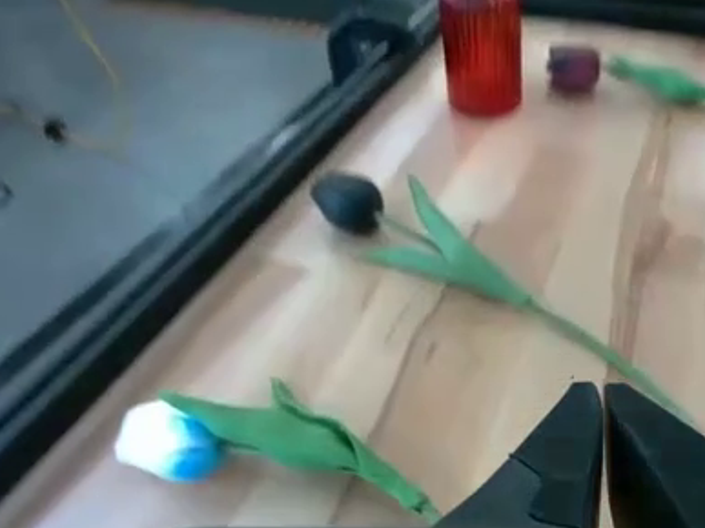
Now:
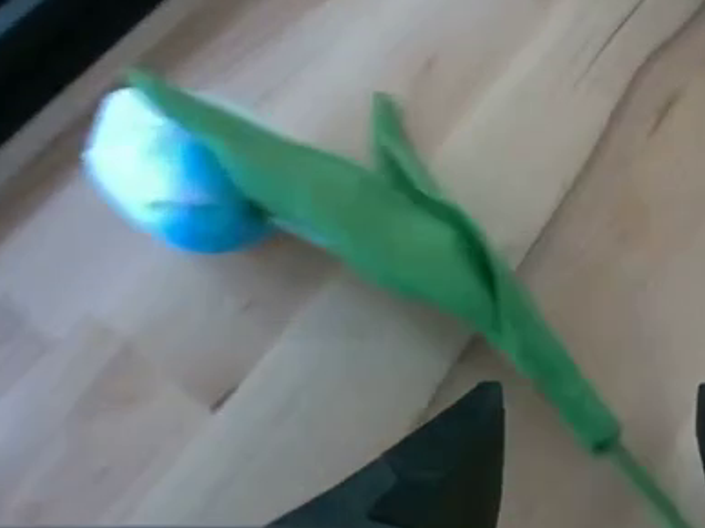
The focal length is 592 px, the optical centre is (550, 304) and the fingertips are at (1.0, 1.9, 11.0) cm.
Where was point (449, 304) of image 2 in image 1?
[328, 461]
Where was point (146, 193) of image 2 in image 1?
[166, 448]
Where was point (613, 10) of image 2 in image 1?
[394, 310]
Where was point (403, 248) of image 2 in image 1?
[301, 440]
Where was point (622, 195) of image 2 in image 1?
[415, 398]
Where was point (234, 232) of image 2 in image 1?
[209, 462]
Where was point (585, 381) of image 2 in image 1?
[404, 479]
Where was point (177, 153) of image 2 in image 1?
[181, 426]
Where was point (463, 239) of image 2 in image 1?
[332, 430]
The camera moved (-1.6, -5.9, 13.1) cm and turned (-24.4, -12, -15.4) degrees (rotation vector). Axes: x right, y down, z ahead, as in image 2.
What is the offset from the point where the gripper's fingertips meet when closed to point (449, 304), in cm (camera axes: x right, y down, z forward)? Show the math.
Same point in image 1: (328, 461)
Lens distortion: small
Without the rotation = (328, 461) rotated by (24.4, 12, 15.4) degrees = (463, 160)
Disparity in y = 160 - 304 = -144 px
Pixels from centre = 160 - 304 = -144 px
Depth = (focal length * move down - pixels from centre * move ahead) / disparity = (592 * (-5.9) - (-144) * 13.1) / (-144) = (-3492.8 - (-1886.4)) / (-144) = -1606.4 / (-144) = 11.2 cm
Right of the camera = (x - centre x) * depth / focal length = (449 - 550) * 11.2 / 592 = -1.9 cm
Down from the camera = (y - centre y) * depth / focal length = (304 - 304) * 11.2 / 592 = 0.0 cm
Offset = (right, down, depth) - fingertips = (-1.9, 0.0, 11.2) - (1.0, 1.9, 11.0) = (-2.9, -1.9, 0.2) cm
Would the fingertips close on that exact spot? maybe
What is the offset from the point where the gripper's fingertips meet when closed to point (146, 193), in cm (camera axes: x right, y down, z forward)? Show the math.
Same point in image 1: (166, 448)
Lens distortion: small
Without the rotation = (166, 448) rotated by (24.4, 12, 15.4) degrees = (328, 109)
Disparity in x = 328 - 146 = 182 px
Pixels from centre = 328 - 550 = -222 px
Depth = (focal length * move right - pixels from centre * move ahead) / disparity = (592 * (-1.6) - (-222) * 13.1) / 182 = (-947.2 - (-2908.2)) / 182 = 1961 / 182 = 10.8 cm
Right of the camera = (x - centre x) * depth / focal length = (146 - 550) * 10.8 / 592 = -7.4 cm
Down from the camera = (y - centre y) * depth / focal length = (193 - 304) * 10.8 / 592 = -2.0 cm
Offset = (right, down, depth) - fingertips = (-7.4, -2.0, 10.8) - (1.0, 1.9, 11.0) = (-8.4, -3.9, -0.2) cm
Would the fingertips close on that exact spot? no
